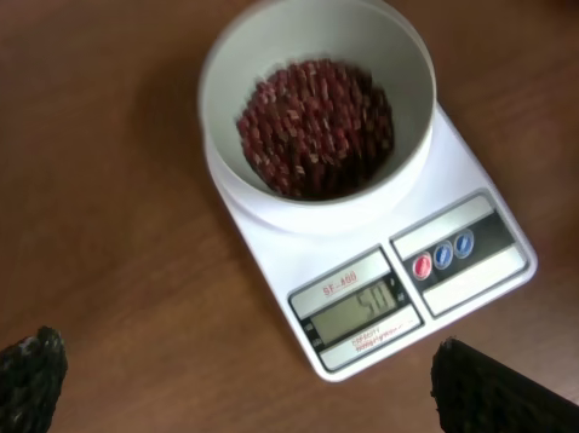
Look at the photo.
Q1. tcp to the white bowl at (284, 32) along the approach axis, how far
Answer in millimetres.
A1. 183 millimetres

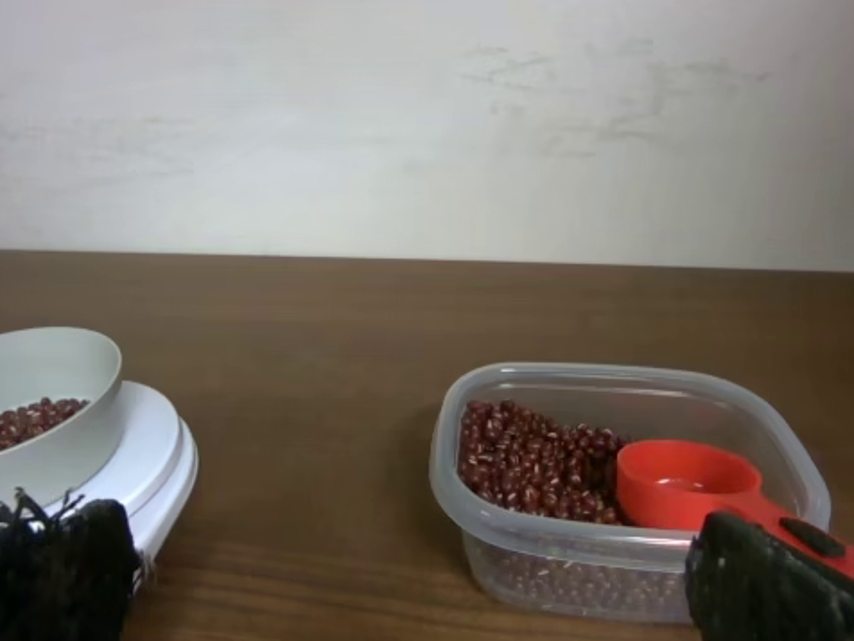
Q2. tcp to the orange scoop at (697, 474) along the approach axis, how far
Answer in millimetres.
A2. 149 millimetres

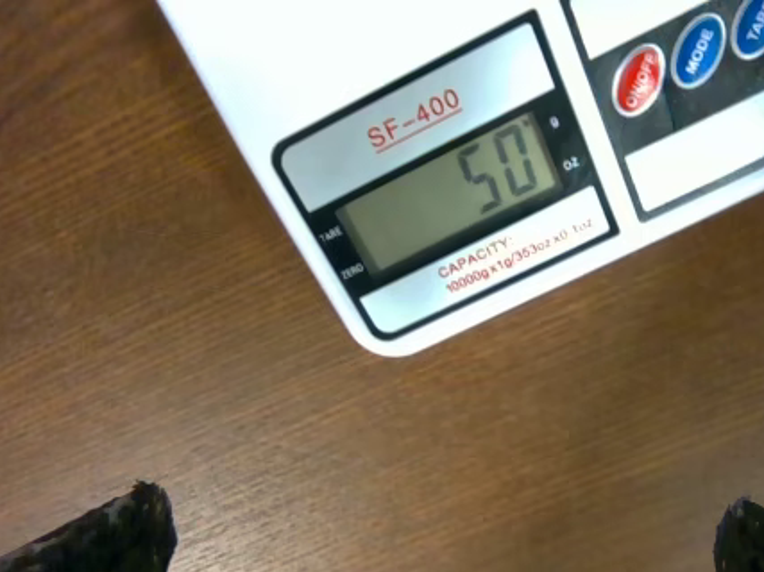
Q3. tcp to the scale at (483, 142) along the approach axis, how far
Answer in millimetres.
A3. 71 millimetres

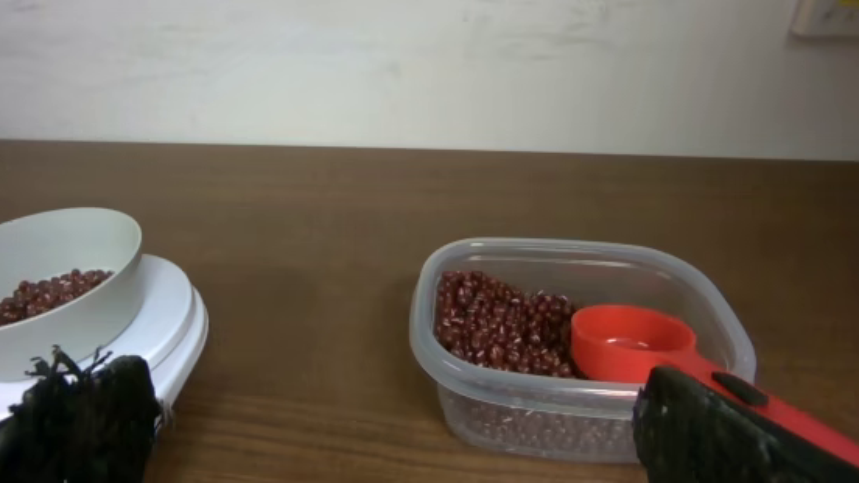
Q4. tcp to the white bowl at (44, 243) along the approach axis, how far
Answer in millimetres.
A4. 219 millimetres

